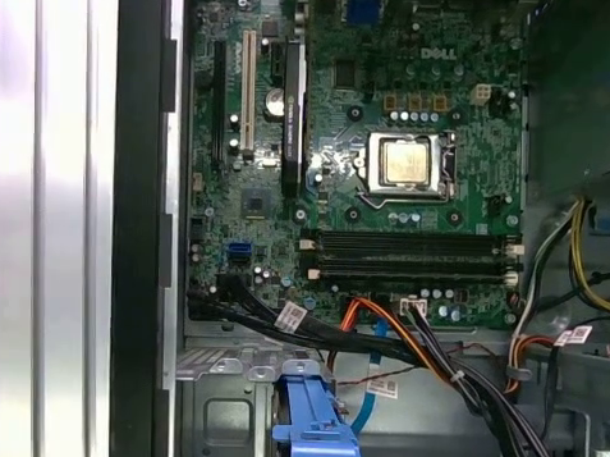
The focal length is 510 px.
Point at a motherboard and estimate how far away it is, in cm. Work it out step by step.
Location: (357, 120)
Opposite edges: (192, 154), (520, 161)
Apparent span = √((520 − 192)² + (161 − 154)²) = 328 px
Real span ≈ 24.5 cm
Distance = focal length × real span ÷ apparent span = 510 × 24.5 ÷ 328 = 38.1 cm
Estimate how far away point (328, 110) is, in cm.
37.5
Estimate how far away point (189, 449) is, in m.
0.388
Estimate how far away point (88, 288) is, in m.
0.393
